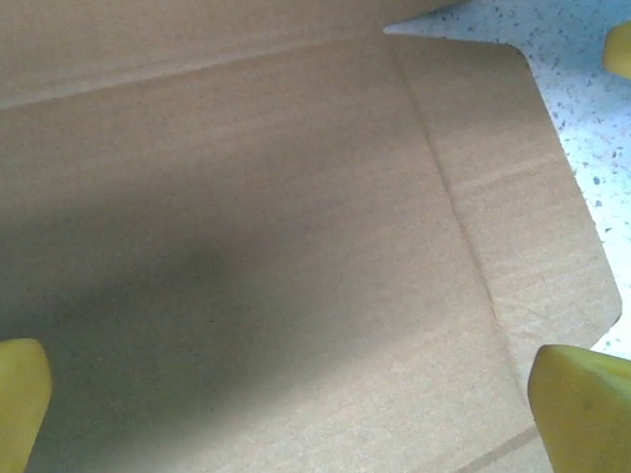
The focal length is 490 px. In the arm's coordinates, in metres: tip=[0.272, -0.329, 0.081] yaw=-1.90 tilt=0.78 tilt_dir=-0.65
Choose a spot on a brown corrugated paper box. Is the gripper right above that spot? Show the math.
Brown corrugated paper box: at (289, 236)
Spot straight below the gripper: (226, 349)
Gap right in the image ≈ 0.020 m
Gap up in the image ≈ 0.037 m
Image right, in the arm's axes = (cos(yaw), sin(yaw)) = (cos(-1.90), sin(-1.90)) = (-0.323, -0.946)
Image up, in the arm's axes = (-sin(yaw), cos(yaw)) = (0.946, -0.323)
Move = gap right × image right + gap up × image up = 0.020 × (-0.323, -0.946) + 0.037 × (0.946, -0.323) = (0.029, -0.031) m
Target = tip + move = (0.272, -0.329) + (0.029, -0.031) = (0.301, -0.360) m
Distance to move = √(0.029² + (-0.031)²) = 0.042 m
Lined up (within 0.02 m)? 0.042 ≥ 0.02, so no
